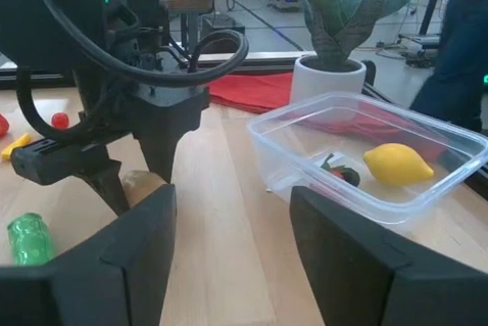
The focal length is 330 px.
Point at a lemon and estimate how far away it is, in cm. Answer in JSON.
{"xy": [396, 163], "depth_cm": 33.0}
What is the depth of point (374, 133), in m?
0.389
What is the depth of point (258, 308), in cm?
23.8
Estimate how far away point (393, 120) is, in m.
0.361
